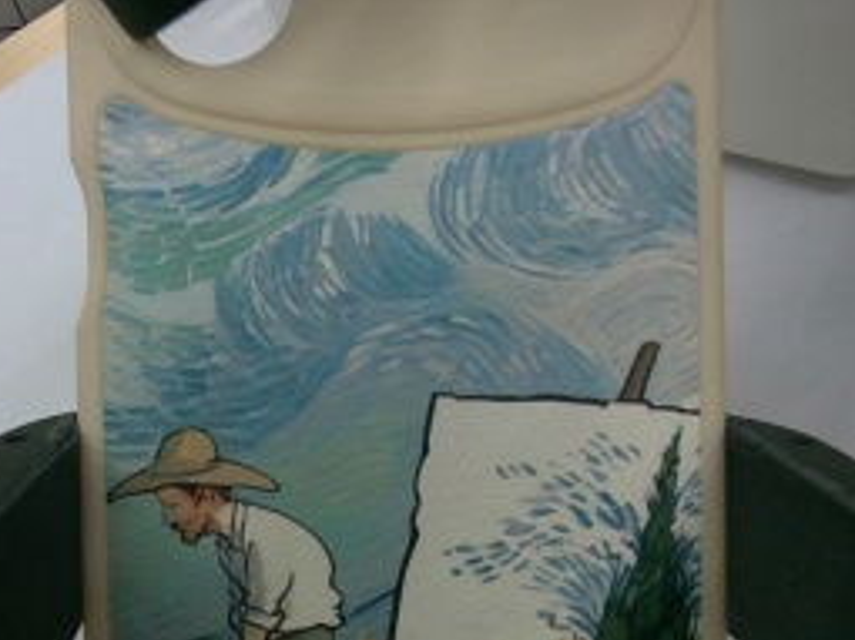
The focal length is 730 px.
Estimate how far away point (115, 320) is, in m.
0.091
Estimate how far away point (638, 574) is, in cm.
8.6
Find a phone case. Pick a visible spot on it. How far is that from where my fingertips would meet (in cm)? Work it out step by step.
Where the fingertips would meet: at (397, 447), depth ≈ 11.4 cm
Phone case: at (400, 410), depth ≈ 8.9 cm
Forward = object depth - fingertip depth = 8.9 - 11.4 = -2.5 cm
Right of the fingertips ≈ -0.2 cm
Down from the fingertips ≈ -0.6 cm
Total distance = √(forward² + right² + down²) = √((-2.5)² + (-0.2)² + (-0.6)²) = 2.6 cm
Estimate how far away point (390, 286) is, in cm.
8.9
